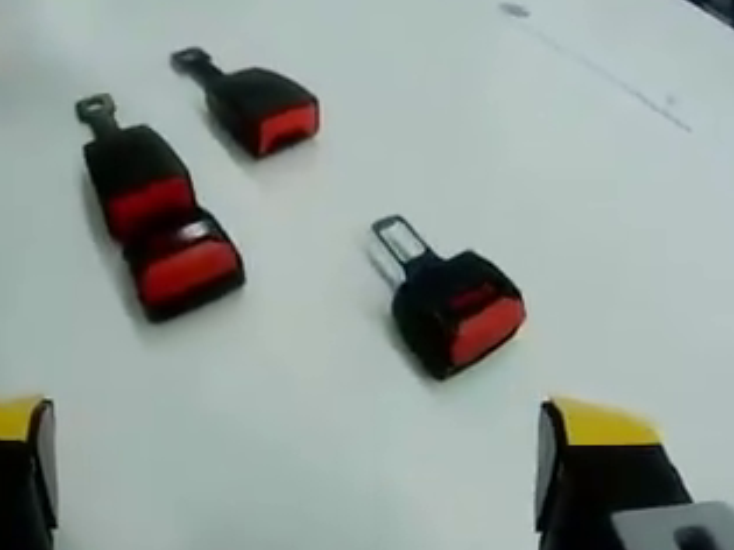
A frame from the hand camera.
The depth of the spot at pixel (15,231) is 24 cm.
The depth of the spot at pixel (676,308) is 28 cm.
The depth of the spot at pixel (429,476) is 20 cm.
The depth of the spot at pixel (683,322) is 27 cm.
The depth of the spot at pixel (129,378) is 20 cm.
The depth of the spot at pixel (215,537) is 17 cm.
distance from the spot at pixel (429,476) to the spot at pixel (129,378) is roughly 14 cm
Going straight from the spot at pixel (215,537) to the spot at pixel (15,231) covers 21 cm.
